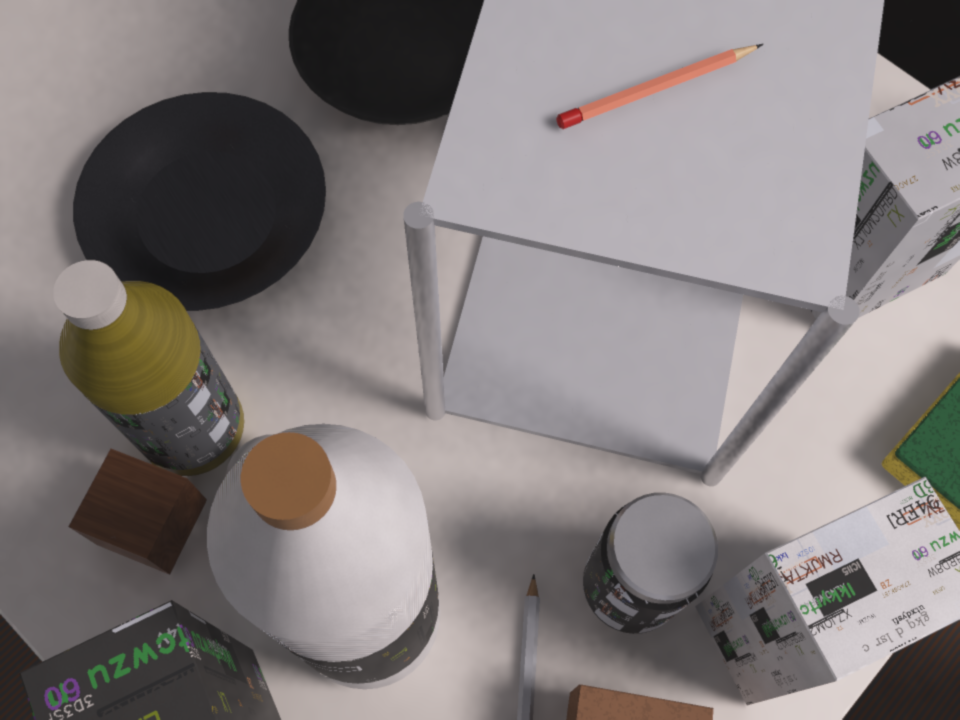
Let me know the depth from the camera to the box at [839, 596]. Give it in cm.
48.4 centimeters.
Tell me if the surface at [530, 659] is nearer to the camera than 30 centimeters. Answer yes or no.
No.
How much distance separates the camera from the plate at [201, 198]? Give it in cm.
74.0 centimeters.
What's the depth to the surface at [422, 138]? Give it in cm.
76.5 centimeters.
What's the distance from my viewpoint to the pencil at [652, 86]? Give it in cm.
46.8 centimeters.
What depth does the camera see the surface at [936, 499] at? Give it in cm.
50.1 centimeters.
